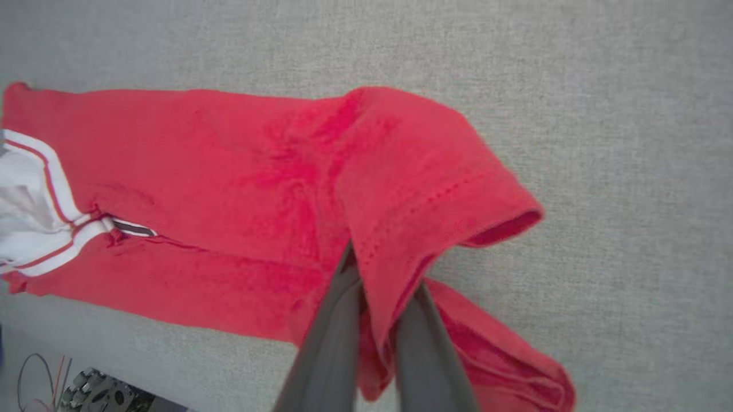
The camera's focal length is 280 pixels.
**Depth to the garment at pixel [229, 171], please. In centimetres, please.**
~17.8 cm

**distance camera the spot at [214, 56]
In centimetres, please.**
~18.8 cm

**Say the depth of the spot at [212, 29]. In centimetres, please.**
~19.0 cm

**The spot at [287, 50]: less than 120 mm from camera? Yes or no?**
no

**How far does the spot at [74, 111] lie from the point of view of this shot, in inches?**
~8.2 in

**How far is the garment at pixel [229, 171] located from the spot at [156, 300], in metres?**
~0.107 m

